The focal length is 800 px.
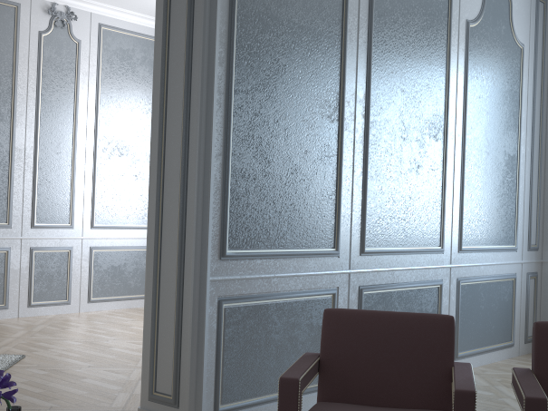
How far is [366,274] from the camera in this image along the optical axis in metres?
4.19

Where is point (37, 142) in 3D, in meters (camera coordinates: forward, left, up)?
(6.85, 1.98, 0.52)

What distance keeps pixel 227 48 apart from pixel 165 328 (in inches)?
47.7

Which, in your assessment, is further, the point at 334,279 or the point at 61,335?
the point at 61,335

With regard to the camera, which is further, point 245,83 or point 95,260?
point 95,260

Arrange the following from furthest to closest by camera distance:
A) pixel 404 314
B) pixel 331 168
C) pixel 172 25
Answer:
1. pixel 331 168
2. pixel 172 25
3. pixel 404 314

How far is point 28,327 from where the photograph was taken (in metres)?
6.28

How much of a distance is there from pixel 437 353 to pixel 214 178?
124 centimetres

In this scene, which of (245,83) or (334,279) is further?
(334,279)

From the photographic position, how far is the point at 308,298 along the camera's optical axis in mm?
3849

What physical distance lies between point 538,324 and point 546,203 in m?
3.48

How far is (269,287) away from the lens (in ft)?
11.9

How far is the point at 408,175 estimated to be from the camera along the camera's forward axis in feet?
14.7

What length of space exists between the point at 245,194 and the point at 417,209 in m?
1.40

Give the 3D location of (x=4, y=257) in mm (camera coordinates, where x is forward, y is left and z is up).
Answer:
(6673, 2189, -421)

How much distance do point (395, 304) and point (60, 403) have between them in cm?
181

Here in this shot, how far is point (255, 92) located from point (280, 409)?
1.61 meters

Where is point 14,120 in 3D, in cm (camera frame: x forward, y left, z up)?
(670, 212, 70)

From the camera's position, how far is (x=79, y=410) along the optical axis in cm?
377

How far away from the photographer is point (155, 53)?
3.53 metres

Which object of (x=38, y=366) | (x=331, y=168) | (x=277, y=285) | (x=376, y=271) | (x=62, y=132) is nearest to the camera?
(x=277, y=285)

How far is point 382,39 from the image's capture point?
14.0 feet

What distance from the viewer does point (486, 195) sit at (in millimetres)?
5169
